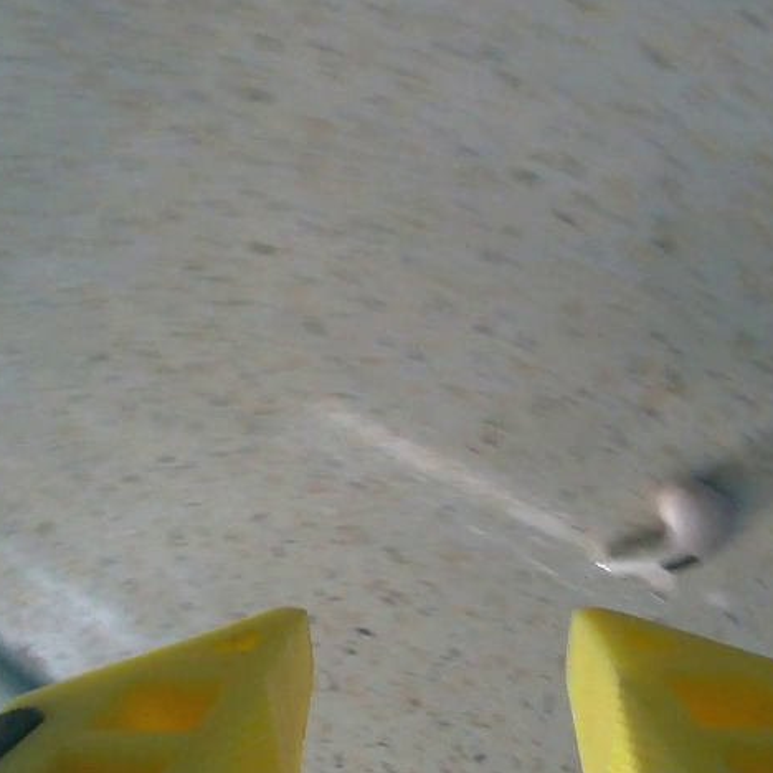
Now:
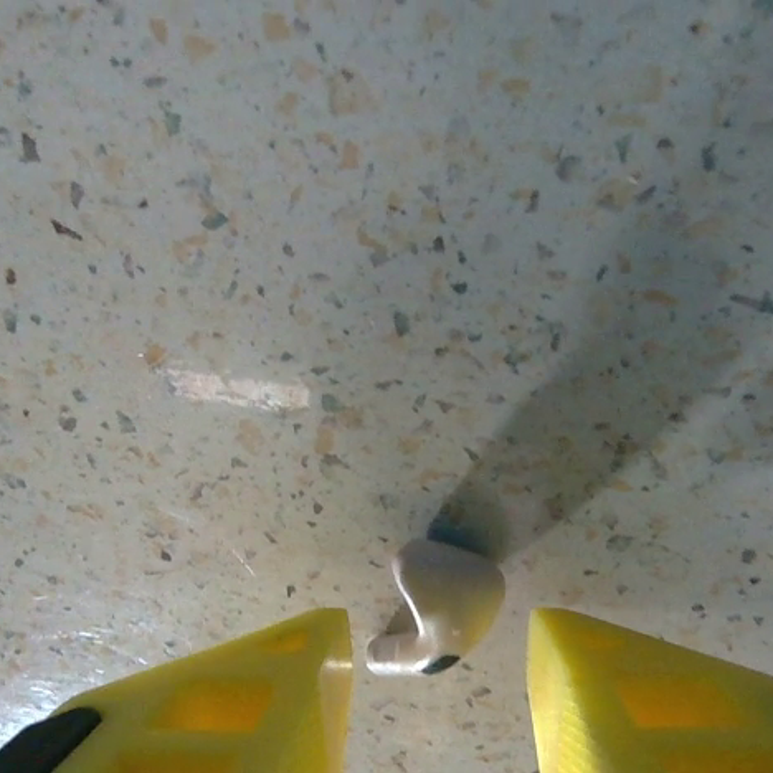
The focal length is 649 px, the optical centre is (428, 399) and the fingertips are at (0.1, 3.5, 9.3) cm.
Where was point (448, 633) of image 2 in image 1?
[691, 542]
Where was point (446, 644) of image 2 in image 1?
[689, 549]
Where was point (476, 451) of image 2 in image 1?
[752, 436]
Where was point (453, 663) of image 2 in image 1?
[694, 561]
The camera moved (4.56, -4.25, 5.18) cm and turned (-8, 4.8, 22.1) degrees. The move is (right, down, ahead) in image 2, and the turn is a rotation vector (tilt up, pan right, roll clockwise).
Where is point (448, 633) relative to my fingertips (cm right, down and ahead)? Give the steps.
In image 1: (691, 542)
Lens distortion: small
Corrected for the turn = (691, 542) rotated by (8, -4.8, -22.1) degrees = (644, 354)
Shift in y = 354 − 633 = -279 px
Pixels from centre = 354 − 399 = -45 px
Depth = (focal length × move down − pixels from centre × move ahead) / shift = (649 × (-4.25) − (-45) × 5.18) / (-279) = (-2758.25 − (-233.1)) / (-279) = -2525.15 / (-279) = 9.1 cm
Right of the camera = (x − centre x) × depth / focal length = (448 − 428) × 9.1 / 649 = 0.3 cm
Down from the camera = (y − centre y) × depth / focal length = (633 − 399) × 9.1 / 649 = 3.3 cm
From the fingertips = (right, down, depth) − fingertips = (0.3, 3.3, 9.1) − (0.1, 3.5, 9.3) = (0.2, -0.2, -0.2) cm
Between the fingers? yes
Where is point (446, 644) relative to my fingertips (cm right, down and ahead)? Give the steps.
In image 1: (689, 549)
Lens distortion: small
Corrected for the turn = (689, 549) rotated by (8, -4.8, -22.1) degrees = (645, 361)
Shift in y = 361 − 644 = -283 px
Pixels from centre = 361 − 399 = -38 px
Depth = (focal length × move down − pixels from centre × move ahead) / shift = (649 × (-4.25) − (-38) × 5.18) / (-283) = (-2758.25 − (-196.84)) / (-283) = -2561.41 / (-283) = 9.1 cm
Right of the camera = (x − centre x) × depth / focal length = (446 − 428) × 9.1 / 649 = 0.3 cm
Down from the camera = (y − centre y) × depth / focal length = (644 − 399) × 9.1 / 649 = 3.4 cm
From the fingertips = (right, down, depth) − fingertips = (0.3, 3.4, 9.1) − (0.1, 3.5, 9.3) = (0.2, -0.1, -0.2) cm
Between the fingers? yes
